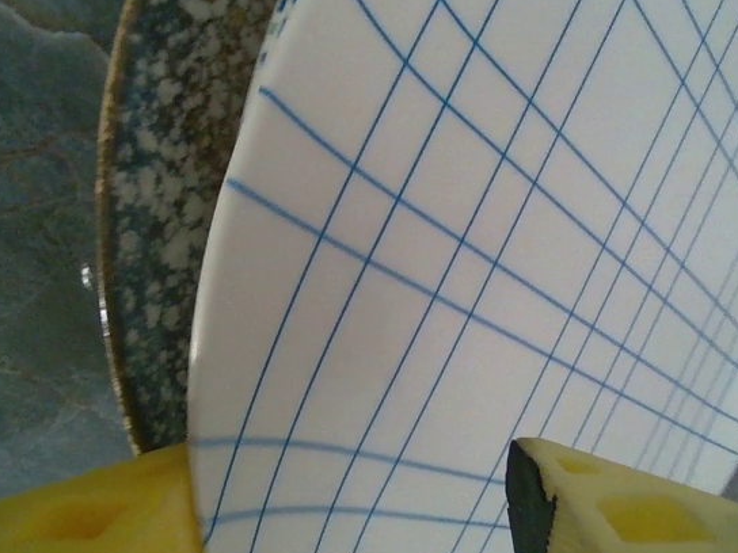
Input: Give the depth of point (669, 523) relative to the camera. (Unit: cm)
Output: ~7.0 cm.
Input: How distant is the grey speckled plate at (163, 175) from point (196, 132)? (Unit: cm)
Output: ~1.0 cm.
Input: Depth difference? point (484, 273) vs. the grey speckled plate at (163, 175). (Unit: cm)
Output: ~4.3 cm.
Input: What's the depth to point (164, 511)? (Unit: cm)
Output: ~7.1 cm.
Input: How far is point (137, 414) from me, looking through this camera? (Unit: cm)
Output: ~8.7 cm.
Input: Estimate depth: point (527, 68). (Unit: cm)
Output: ~11.4 cm.
Input: Who's farther from the camera here, point (196, 132) or point (615, 355)?
Output: Point (615, 355).
